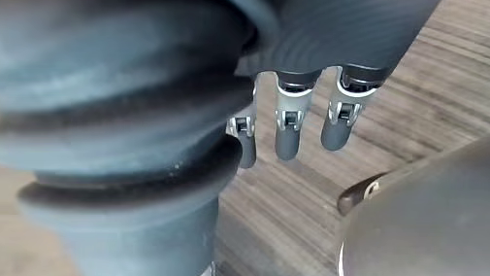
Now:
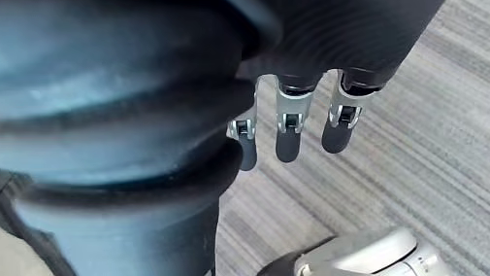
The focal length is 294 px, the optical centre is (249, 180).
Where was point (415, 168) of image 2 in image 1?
[452, 63]
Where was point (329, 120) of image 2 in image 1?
on the gripper
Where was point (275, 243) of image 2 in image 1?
[319, 166]
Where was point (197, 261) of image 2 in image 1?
on the gripper
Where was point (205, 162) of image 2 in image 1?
on the gripper
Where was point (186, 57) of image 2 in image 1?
on the gripper
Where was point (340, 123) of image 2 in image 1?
on the gripper
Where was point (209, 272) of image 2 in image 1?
on the gripper
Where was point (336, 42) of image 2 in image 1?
on the gripper
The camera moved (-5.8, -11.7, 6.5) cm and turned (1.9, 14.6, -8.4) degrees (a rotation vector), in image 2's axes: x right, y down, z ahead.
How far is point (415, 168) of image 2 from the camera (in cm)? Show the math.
Same point in image 1: (452, 63)
Lens distortion: small
Without the rotation = (452, 63) rotated by (-1.9, -14.6, 8.4) degrees = (366, 110)
Disparity in y = 110 − 168 = -58 px
Pixels from centre = 110 − 180 = -70 px
Depth = (focal length × move down − pixels from centre × move ahead) ÷ disparity = (294 × (-11.7) − (-70) × 6.5) ÷ (-58) = (-3439.8 − (-455)) ÷ (-58) = -2984.8 ÷ (-58) = 51.5 cm
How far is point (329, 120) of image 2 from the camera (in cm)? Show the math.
Same point in image 1: it moves with the camera, so can't triangulate
Depth by eye ≈ 17.4 cm
